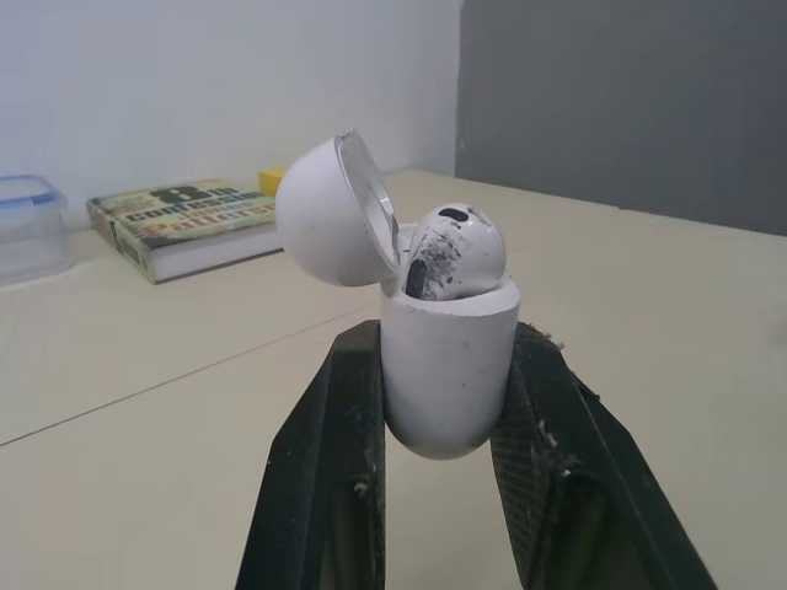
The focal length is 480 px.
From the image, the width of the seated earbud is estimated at 0.014m.
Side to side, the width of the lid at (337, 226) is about 0.018m.
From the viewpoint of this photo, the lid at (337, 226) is 0.063m away.
